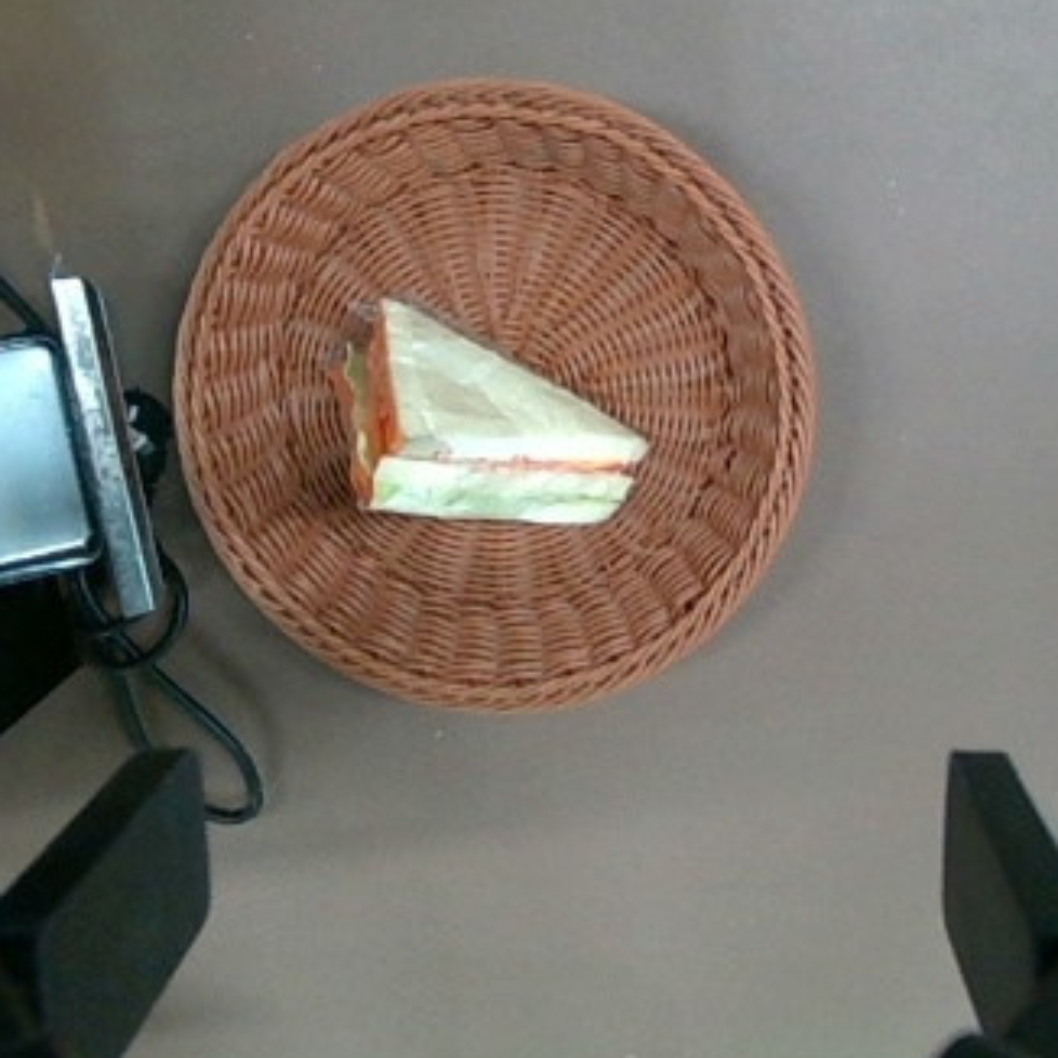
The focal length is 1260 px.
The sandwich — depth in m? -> The sandwich sits about 0.522 m away.
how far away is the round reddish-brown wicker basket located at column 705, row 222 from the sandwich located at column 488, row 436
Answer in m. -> That's roughly 0.140 m.
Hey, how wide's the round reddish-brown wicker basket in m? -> It measures about 0.291 m.
